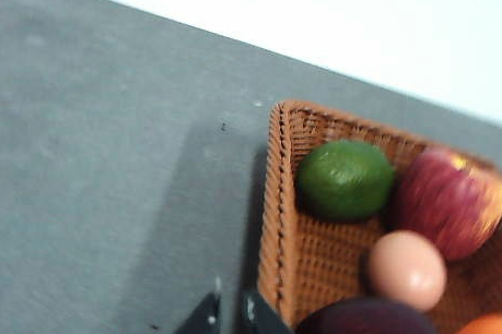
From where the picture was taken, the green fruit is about 337 millimetres away.
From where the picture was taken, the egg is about 289 millimetres away.
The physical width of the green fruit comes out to 71 millimetres.
